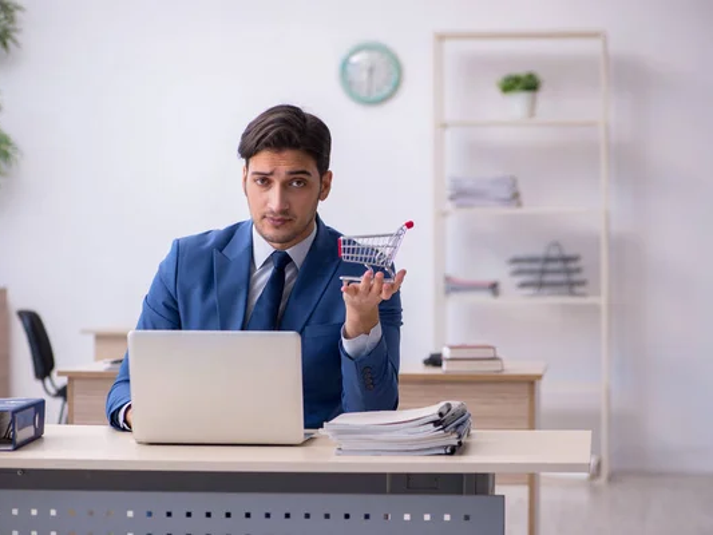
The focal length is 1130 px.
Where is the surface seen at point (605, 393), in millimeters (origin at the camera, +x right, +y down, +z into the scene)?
(1259, 640, 5697)

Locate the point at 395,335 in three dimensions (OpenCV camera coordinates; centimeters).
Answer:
(9, 16, 262)

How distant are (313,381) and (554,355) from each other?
3647 mm

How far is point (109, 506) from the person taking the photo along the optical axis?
87.5 inches

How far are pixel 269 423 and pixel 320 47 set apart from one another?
4.25m

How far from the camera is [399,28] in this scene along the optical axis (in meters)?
6.12

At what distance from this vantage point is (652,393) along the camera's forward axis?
19.7 ft

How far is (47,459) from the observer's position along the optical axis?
6.94 ft

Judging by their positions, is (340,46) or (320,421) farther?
(340,46)

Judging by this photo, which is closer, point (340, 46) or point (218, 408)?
point (218, 408)

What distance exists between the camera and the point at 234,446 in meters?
2.24

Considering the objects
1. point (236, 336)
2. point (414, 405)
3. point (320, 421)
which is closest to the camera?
point (236, 336)

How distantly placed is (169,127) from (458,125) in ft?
5.41

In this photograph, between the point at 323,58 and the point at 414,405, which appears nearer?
the point at 414,405

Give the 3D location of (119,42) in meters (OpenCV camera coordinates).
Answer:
(-1.33, -1.26, 6.33)

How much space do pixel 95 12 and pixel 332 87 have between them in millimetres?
1417

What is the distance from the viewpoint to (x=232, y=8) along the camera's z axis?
6.24m

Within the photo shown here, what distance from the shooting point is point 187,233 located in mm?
6285

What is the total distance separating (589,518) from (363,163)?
2320 millimetres

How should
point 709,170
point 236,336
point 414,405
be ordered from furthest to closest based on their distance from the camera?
1. point 709,170
2. point 414,405
3. point 236,336

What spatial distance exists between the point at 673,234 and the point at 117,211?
3.06 meters

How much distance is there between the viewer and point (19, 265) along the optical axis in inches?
253

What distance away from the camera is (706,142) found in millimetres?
5943
